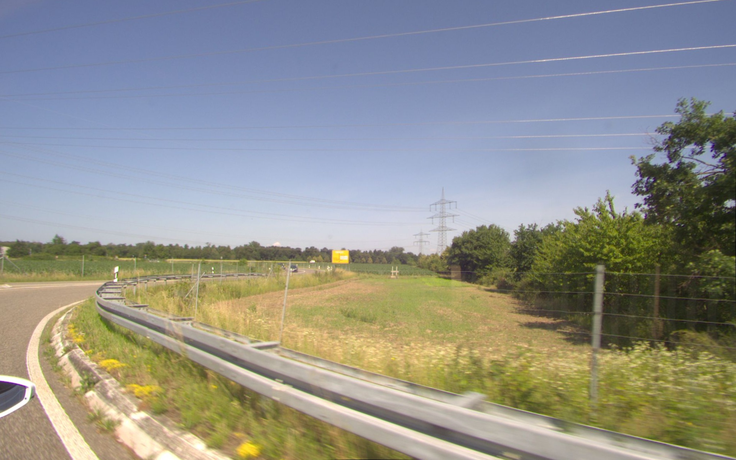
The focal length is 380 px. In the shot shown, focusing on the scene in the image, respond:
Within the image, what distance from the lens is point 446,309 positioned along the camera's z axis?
70.2 feet

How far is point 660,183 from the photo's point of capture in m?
11.2

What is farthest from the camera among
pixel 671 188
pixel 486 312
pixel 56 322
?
pixel 486 312

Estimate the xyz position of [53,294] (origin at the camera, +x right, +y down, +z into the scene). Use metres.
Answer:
(-12.74, 2.21, 15.20)

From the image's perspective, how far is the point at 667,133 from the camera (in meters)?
11.3

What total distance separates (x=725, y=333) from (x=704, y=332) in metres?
0.84

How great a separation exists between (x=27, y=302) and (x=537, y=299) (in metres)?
29.2

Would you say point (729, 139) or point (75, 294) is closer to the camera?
point (729, 139)

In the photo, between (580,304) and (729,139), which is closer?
(729,139)

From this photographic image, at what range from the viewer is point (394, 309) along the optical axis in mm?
20505

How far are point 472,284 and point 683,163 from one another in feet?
138

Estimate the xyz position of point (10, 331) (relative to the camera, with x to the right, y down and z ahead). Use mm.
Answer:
(-7029, 1779, 7390)

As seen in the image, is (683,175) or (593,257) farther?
(593,257)

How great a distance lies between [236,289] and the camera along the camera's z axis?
25.7 m

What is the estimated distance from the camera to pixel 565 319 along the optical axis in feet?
62.3

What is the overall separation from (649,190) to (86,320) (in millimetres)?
15538

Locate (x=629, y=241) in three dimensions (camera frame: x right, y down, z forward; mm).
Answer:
(12410, 193, 17903)

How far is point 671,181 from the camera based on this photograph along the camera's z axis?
1105 centimetres

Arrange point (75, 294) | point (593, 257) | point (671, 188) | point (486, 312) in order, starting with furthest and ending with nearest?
point (486, 312)
point (593, 257)
point (75, 294)
point (671, 188)

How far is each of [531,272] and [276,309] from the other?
904 inches

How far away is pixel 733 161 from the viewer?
8.92m

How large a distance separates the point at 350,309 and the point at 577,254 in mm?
12072

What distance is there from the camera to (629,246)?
54.4ft
